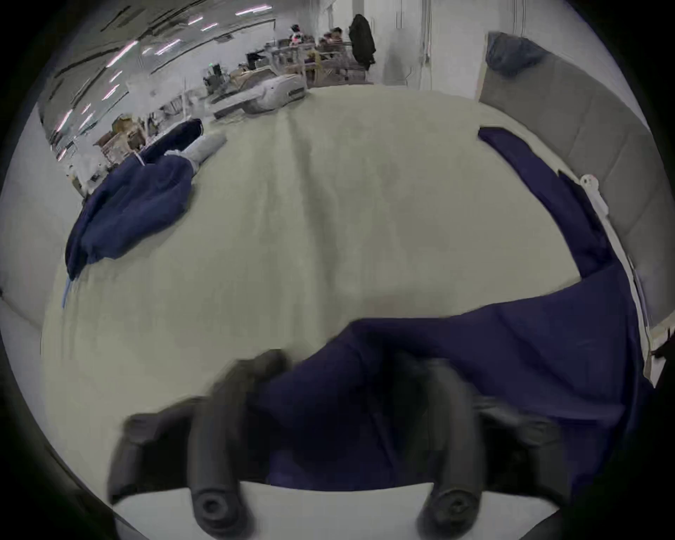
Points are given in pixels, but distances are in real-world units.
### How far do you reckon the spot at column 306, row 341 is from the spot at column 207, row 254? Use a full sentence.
The segment joining the spot at column 306, row 341 and the spot at column 207, row 254 has a length of 10 cm.

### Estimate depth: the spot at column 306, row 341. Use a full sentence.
As far as I can tell, the spot at column 306, row 341 is 10 cm from the camera.

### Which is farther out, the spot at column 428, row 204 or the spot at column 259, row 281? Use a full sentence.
Of the pair the spot at column 428, row 204 and the spot at column 259, row 281, the one farther out is the spot at column 428, row 204.

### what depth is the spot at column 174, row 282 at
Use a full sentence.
In this image, the depth of the spot at column 174, row 282 is roughly 12 cm.

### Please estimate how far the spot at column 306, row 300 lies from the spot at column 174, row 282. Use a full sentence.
The distance separating the spot at column 306, row 300 and the spot at column 174, row 282 is roughly 11 cm.

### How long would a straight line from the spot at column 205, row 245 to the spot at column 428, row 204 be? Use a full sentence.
The estimated distance from the spot at column 428, row 204 to the spot at column 205, row 245 is 18 cm.

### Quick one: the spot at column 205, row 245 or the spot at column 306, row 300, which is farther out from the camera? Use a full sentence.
Of the pair the spot at column 306, row 300 and the spot at column 205, row 245, the one farther out is the spot at column 205, row 245.

